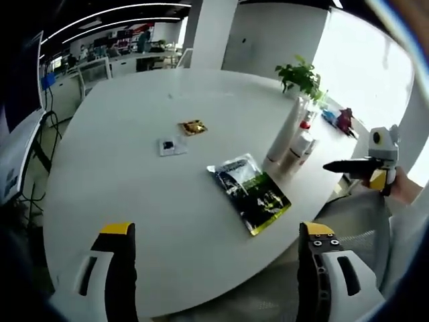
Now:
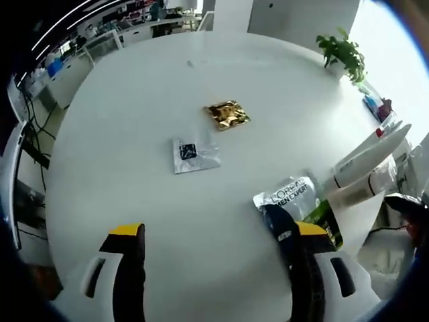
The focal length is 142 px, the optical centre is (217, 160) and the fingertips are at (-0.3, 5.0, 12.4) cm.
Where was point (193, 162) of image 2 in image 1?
[171, 150]
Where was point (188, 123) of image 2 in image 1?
[168, 131]
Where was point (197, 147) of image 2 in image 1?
[174, 143]
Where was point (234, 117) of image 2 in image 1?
[197, 129]
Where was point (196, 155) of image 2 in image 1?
[173, 146]
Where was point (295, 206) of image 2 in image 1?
[238, 173]
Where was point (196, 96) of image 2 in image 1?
[174, 117]
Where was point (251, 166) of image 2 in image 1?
[207, 153]
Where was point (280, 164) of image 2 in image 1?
[229, 151]
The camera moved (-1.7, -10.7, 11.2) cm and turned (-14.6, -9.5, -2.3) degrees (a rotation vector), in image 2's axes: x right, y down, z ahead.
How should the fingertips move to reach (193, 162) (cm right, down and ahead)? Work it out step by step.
Match in image 1: (171, 150)
Lens distortion: small
With the camera's turn undone = (171, 150) rotated by (14.6, 9.5, 2.3) degrees = (195, 112)
Shift in y = 112 - 162 = -50 px
Pixels from centre = 112 - 160 = -48 px
Depth = (focal length * move down - pixels from centre * move ahead) / shift = (142 * (-10.7) - (-48) * 11.2) / (-50) = (-1519.4 - (-537.6)) / (-50) = -981.8 / (-50) = 19.6 cm
Right of the camera = (x - centre x) * depth / focal length = (193 - 217) * 19.6 / 142 = -3.3 cm
Down from the camera = (y - centre y) * depth / focal length = (162 - 160) * 19.6 / 142 = 0.3 cm
Offset = (right, down, depth) - fingertips = (-3.3, 0.3, 19.6) - (-0.3, 5.0, 12.4) = (-3.0, -4.7, 7.2) cm
Between the fingers? no
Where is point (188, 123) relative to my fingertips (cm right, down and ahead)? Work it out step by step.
Match in image 1: (168, 131)
Lens distortion: small
With the camera's turn undone = (168, 131) rotated by (14.6, 9.5, 2.3) degrees = (192, 91)
Shift in y = 91 - 123 = -32 px
Pixels from centre = 91 - 160 = -69 px
Depth = (focal length * move down - pixels from centre * move ahead) / shift = (142 * (-10.7) - (-69) * 11.2) / (-32) = (-1519.4 - (-772.8)) / (-32) = -746.6 / (-32) = 23.3 cm
Right of the camera ~ -5.0 cm
Down from the camera ~ -6.3 cm
Offset = (right, down, depth) - fingertips = (-5.0, -6.3, 23.3) - (-0.3, 5.0, 12.4) = (-4.7, -11.3, 10.9) cm
Between the fingers? no
